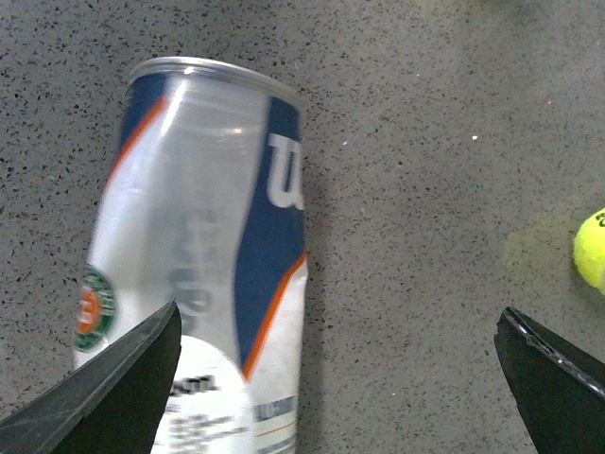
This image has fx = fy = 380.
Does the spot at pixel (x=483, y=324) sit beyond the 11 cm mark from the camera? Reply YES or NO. YES
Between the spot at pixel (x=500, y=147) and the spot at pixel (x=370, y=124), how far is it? 10.4 cm
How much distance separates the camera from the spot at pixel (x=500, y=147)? 26.6 cm
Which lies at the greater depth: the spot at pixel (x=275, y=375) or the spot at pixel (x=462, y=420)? the spot at pixel (x=462, y=420)
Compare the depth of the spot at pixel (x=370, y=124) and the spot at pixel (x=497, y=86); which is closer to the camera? the spot at pixel (x=370, y=124)
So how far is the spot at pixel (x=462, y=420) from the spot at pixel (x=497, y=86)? 23.1 cm
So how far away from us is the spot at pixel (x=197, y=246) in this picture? 13.6 cm
